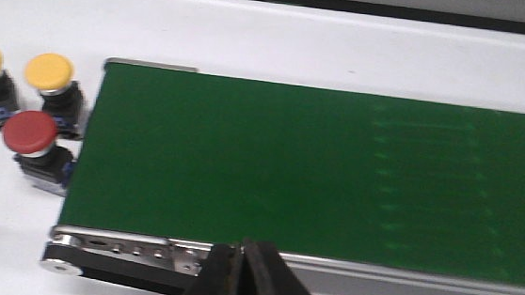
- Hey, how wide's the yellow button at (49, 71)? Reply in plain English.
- roughly 36 mm
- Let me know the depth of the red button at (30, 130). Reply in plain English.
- 339 mm or so.
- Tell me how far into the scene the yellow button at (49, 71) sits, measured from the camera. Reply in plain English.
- I'd estimate 368 mm.
